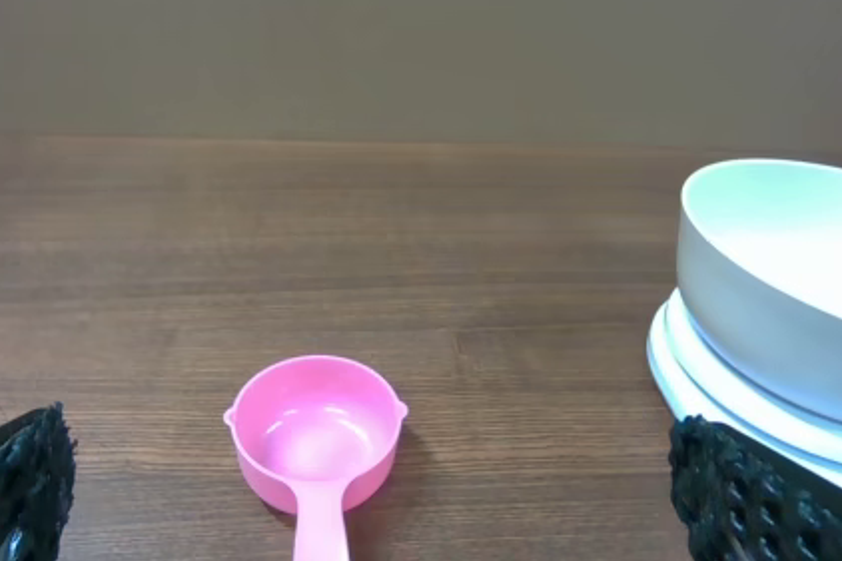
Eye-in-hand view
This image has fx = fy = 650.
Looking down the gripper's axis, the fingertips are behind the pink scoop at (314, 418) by 0.16 meters.
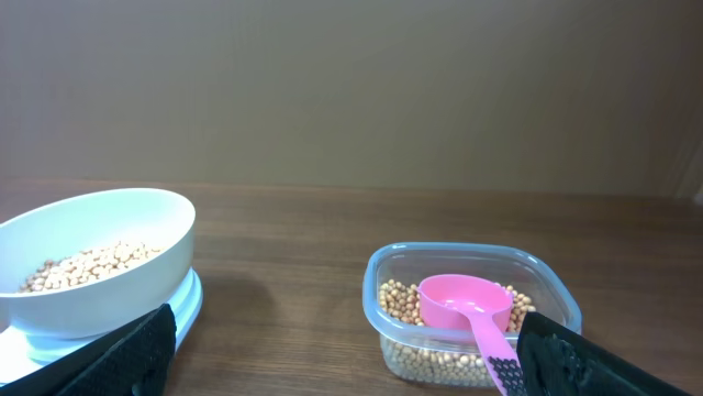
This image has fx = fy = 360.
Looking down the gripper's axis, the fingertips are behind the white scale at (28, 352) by 0.13 meters.
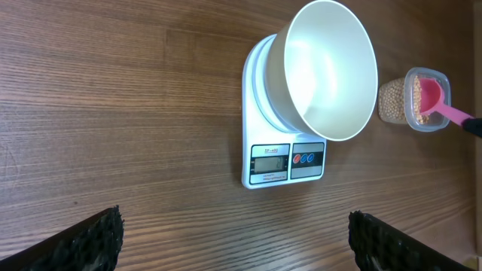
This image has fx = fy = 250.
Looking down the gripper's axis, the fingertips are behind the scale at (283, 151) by 0.24 meters.
